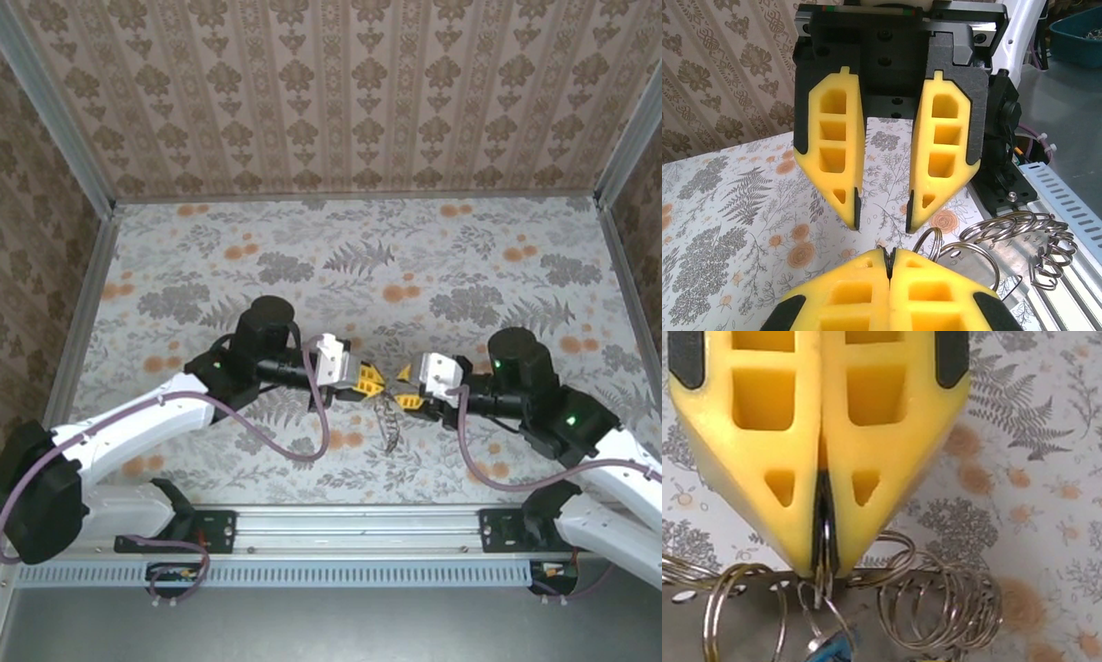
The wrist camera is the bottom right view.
Depth reading at the spot at pixel (1013, 470)? 464 millimetres.
Of the two, the spot at pixel (711, 358) and the spot at pixel (691, 538), which is closest to the camera? The spot at pixel (711, 358).
the camera and the spot at pixel (1094, 486) less than 1000 millimetres apart? Yes.
